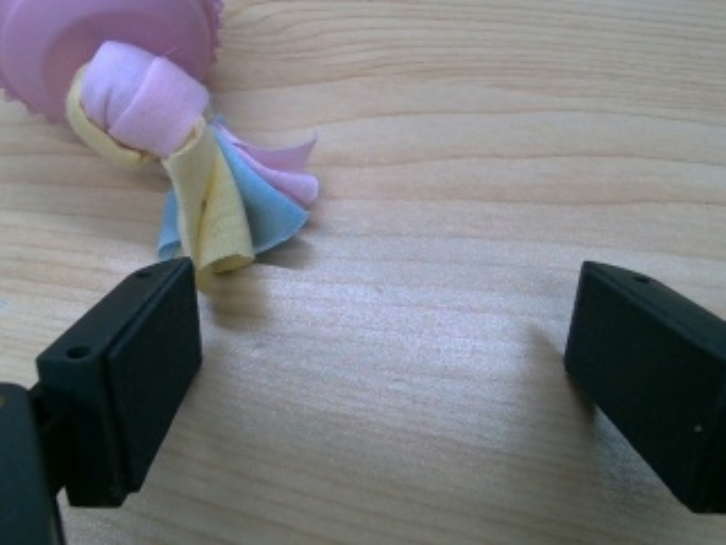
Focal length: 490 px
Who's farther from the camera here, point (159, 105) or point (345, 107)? point (345, 107)
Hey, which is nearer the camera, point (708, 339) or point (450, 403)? point (708, 339)
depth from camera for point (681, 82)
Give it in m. 0.145
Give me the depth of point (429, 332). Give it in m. 0.105
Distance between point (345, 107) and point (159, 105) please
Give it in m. 0.057
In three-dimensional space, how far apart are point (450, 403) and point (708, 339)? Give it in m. 0.047
